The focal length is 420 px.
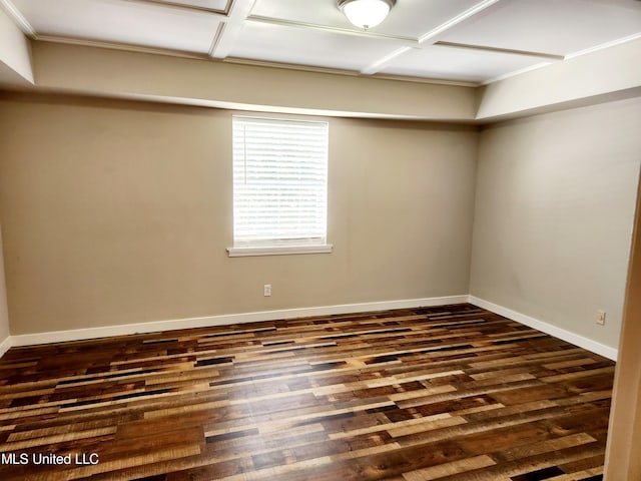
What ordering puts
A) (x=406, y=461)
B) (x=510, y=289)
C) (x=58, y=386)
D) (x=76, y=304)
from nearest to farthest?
(x=406, y=461), (x=58, y=386), (x=76, y=304), (x=510, y=289)

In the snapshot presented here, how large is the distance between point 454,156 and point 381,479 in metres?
3.80

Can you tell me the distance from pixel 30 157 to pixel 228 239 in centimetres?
180

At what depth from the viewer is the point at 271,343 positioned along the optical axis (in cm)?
378

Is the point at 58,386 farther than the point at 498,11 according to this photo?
Yes

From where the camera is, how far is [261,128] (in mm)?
4184

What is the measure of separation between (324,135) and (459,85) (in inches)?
58.6

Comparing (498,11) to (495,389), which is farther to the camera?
(495,389)

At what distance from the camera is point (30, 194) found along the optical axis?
11.6 ft

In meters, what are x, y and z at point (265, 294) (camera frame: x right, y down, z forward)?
(-0.57, 0.56, 4.39)

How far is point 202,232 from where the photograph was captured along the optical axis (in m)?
4.09

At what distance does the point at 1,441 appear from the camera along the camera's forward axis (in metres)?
2.29

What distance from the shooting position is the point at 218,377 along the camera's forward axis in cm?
310

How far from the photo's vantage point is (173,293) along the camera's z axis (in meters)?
4.06

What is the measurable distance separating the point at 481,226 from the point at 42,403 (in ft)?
14.9

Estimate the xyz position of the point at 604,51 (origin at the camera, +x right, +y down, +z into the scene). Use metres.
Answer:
(2.14, -1.42, 3.14)

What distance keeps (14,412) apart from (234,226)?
2262 mm

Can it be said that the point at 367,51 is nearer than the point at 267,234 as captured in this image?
Yes

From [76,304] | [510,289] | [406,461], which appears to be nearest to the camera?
[406,461]

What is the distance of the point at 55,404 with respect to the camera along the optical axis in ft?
8.84

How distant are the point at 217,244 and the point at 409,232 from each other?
2171 millimetres

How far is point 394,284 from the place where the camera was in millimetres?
4887

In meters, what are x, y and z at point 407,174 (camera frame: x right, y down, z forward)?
(0.99, -0.75, 4.75)
